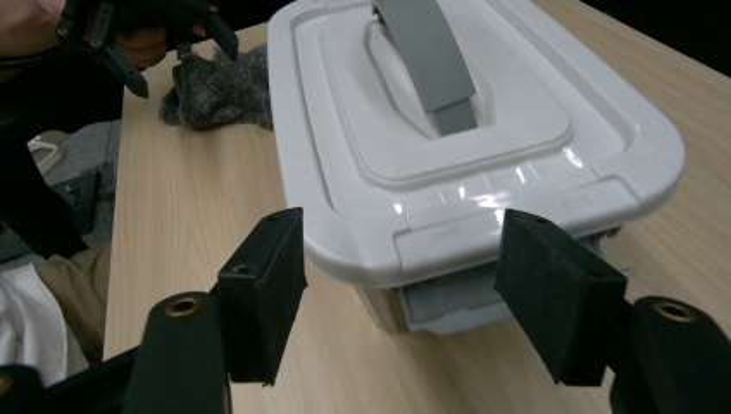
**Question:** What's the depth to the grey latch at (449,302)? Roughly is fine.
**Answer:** 152 millimetres

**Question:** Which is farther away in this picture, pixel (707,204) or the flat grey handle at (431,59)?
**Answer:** Pixel (707,204)

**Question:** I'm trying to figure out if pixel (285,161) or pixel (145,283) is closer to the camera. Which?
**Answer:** Pixel (285,161)

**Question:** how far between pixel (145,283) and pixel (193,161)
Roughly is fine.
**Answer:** 139 millimetres

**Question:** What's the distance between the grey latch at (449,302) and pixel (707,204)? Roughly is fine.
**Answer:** 264 millimetres

